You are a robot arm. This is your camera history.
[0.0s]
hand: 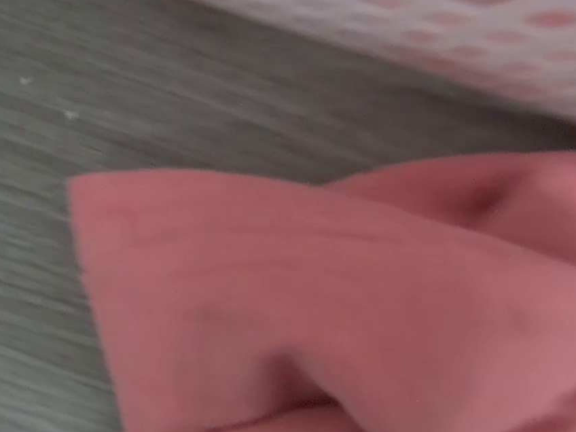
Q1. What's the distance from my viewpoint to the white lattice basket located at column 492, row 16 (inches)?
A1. 3.2 in

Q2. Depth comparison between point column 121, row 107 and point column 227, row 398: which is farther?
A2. Point column 121, row 107

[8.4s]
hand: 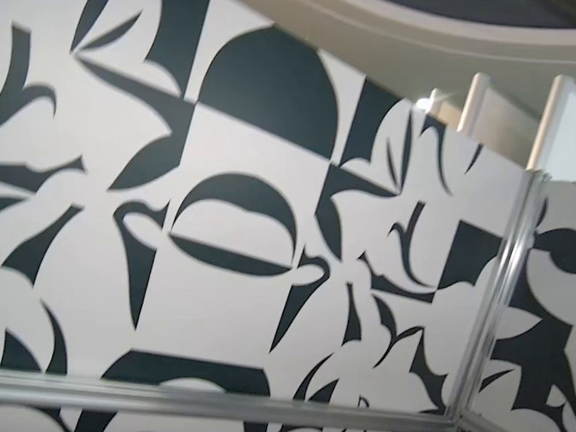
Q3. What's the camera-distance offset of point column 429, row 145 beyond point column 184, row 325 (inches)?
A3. 7.4 in

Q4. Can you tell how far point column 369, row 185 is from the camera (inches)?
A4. 31.2 in

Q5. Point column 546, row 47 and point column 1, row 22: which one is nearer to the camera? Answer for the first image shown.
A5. Point column 546, row 47

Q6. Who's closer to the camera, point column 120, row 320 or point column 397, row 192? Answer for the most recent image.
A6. Point column 120, row 320

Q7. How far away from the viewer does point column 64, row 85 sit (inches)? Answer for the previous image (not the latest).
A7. 4.8 in

